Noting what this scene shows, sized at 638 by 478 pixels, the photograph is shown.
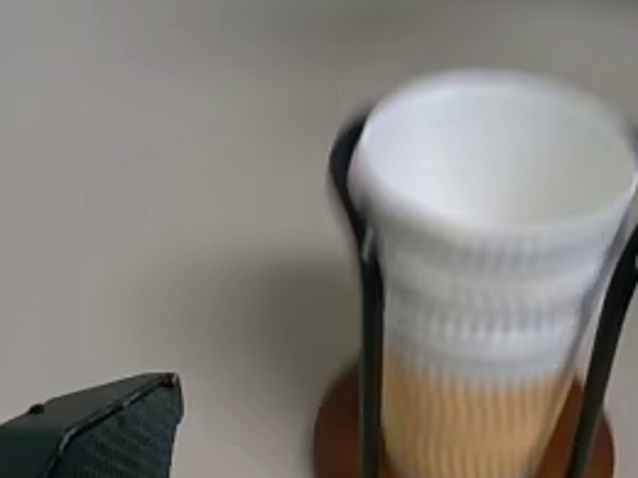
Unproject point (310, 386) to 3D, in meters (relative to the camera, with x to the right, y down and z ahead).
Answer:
(-0.003, 0.053, 0.344)

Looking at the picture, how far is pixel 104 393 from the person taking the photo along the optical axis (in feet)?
0.30

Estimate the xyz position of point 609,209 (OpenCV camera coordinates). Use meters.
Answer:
(0.069, -0.007, 0.226)

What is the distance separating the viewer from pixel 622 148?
241mm

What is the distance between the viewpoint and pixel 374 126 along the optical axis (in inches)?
9.82

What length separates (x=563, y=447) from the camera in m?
0.31

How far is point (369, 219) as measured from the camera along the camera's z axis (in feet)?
0.79

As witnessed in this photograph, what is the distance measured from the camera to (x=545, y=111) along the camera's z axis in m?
0.26

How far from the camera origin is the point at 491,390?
10.33 inches

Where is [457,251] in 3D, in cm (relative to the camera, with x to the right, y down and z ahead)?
(3.3, 0.3, 22.7)

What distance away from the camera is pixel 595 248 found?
23.1 centimetres

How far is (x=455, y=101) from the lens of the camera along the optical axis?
0.846ft
